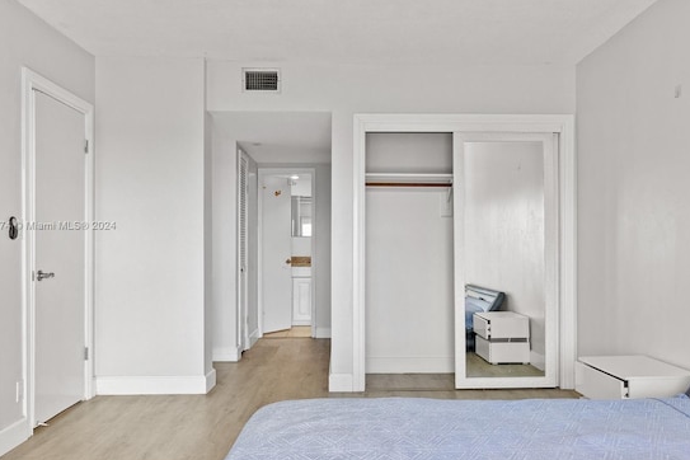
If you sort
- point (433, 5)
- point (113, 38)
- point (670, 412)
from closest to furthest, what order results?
1. point (670, 412)
2. point (433, 5)
3. point (113, 38)

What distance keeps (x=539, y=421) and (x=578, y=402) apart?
376 mm

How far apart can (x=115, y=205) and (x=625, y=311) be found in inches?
147

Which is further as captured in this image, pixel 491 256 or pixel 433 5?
pixel 491 256

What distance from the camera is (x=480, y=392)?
455 cm

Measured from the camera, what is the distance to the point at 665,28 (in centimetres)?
326

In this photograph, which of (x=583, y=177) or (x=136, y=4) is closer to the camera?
(x=136, y=4)

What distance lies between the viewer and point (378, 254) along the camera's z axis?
204 inches

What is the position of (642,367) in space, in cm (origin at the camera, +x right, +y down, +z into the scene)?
(160, 74, 310)

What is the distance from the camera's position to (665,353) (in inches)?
127

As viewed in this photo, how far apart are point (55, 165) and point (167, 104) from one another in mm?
1003

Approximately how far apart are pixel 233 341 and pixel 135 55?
9.21 ft

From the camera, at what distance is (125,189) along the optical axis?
4.53m

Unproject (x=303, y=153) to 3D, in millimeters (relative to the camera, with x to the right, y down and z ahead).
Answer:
(-469, -862, 6540)

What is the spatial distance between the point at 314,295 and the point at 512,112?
11.4 feet

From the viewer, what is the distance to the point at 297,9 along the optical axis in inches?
141

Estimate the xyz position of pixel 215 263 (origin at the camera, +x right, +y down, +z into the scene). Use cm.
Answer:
(-129, 33, 584)

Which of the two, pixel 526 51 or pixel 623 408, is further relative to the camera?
pixel 526 51

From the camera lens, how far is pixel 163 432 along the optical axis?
3600mm

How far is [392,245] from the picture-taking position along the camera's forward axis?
17.0 ft

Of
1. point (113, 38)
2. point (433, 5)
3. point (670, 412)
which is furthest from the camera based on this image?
point (113, 38)

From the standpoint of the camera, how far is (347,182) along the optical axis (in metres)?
4.66

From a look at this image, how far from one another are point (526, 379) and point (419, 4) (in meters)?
2.95
